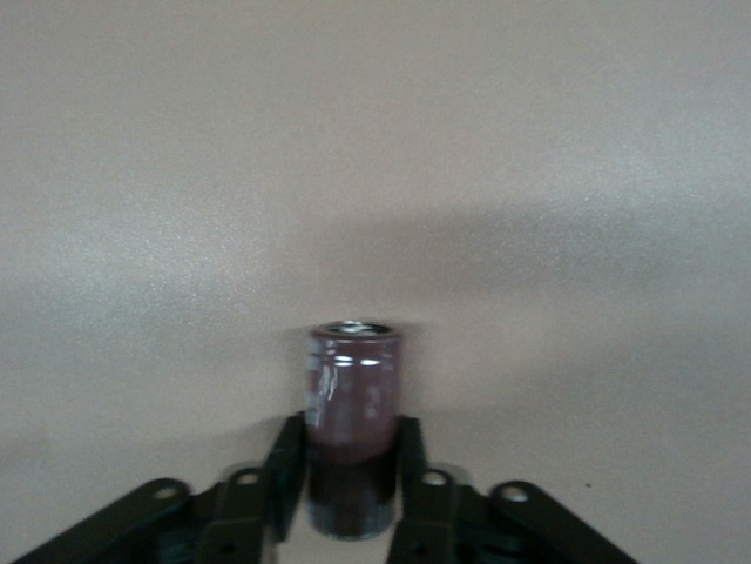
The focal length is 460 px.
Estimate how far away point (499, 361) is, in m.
0.159
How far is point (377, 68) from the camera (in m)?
0.153
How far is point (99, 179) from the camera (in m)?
0.154
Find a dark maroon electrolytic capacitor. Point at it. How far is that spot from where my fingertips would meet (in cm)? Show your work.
Where the fingertips would meet: at (350, 459), depth ≈ 16.4 cm
Dark maroon electrolytic capacitor: at (353, 355), depth ≈ 13.4 cm
Ahead = object depth − fingertip depth = 13.4 − 16.4 = -3.0 cm
Right of the fingertips ≈ 0.3 cm
Down from the fingertips ≈ -4.2 cm
Total distance = √(ahead² + right² + down²) = √((-3.0)² + 0.3² + (-4.2)²) = 5.2 cm
